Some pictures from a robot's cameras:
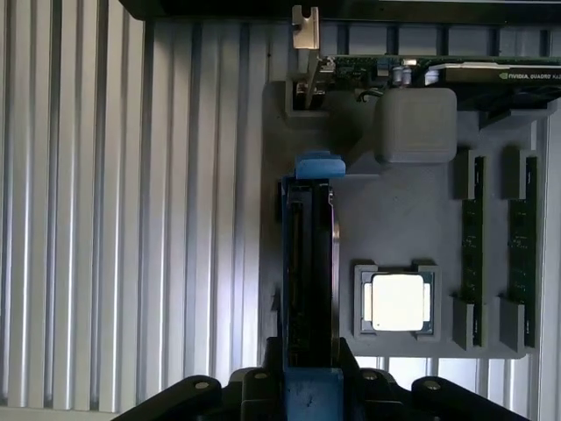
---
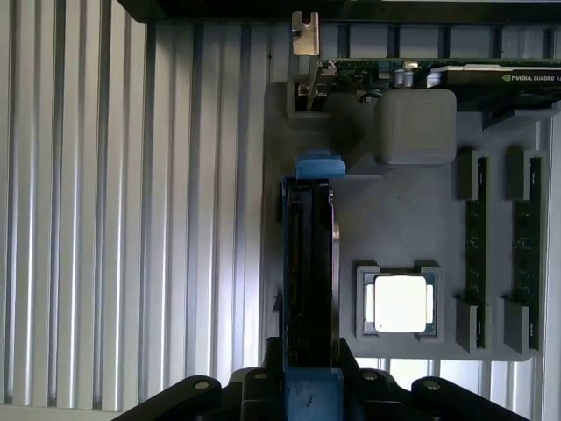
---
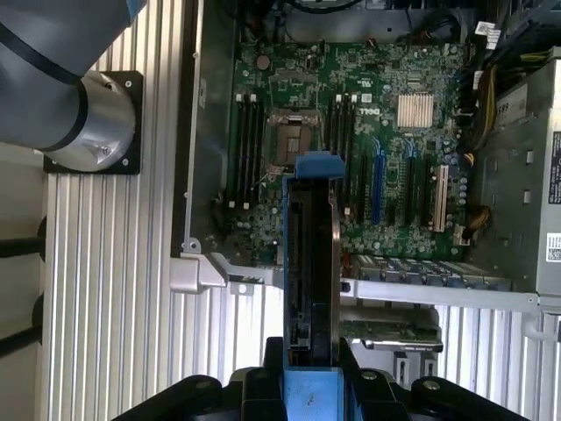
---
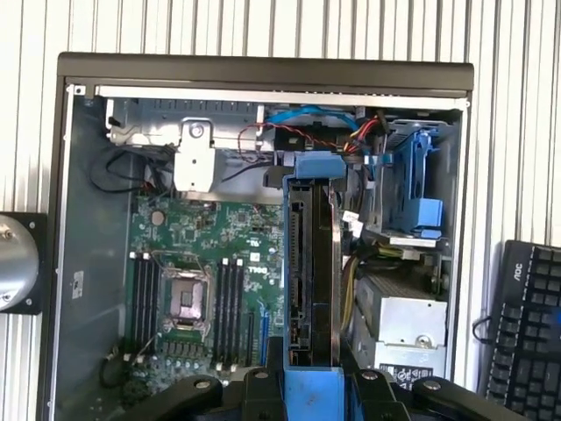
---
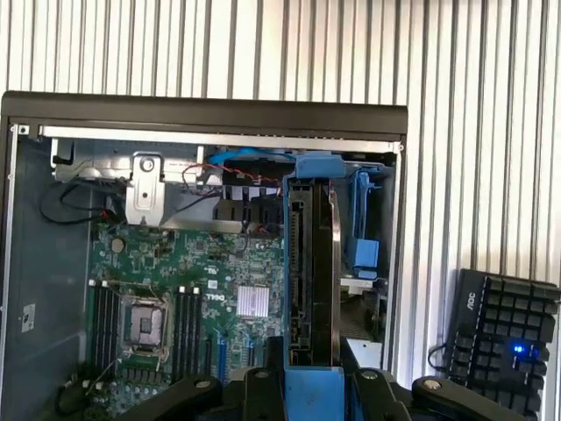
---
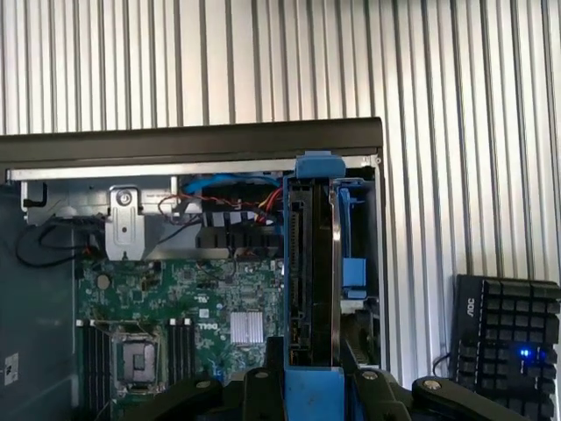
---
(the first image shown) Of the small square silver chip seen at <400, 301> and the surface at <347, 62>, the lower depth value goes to the surface at <347, 62>.
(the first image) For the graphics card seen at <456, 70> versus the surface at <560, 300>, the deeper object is the surface at <560, 300>.
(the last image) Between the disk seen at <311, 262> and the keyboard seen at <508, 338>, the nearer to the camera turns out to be the disk.
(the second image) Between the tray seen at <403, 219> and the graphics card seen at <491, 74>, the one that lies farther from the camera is the tray.
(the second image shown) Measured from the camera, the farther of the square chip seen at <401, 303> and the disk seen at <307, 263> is the square chip.
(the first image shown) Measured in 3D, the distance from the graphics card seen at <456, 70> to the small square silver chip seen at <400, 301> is 16.1 cm.
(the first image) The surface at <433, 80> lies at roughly 20.0 cm from the camera.
